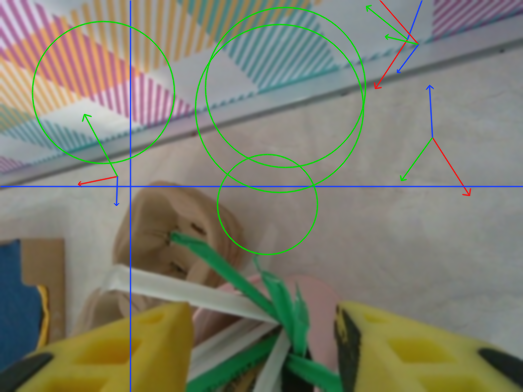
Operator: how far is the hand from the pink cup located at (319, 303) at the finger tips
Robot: 18.9 cm.
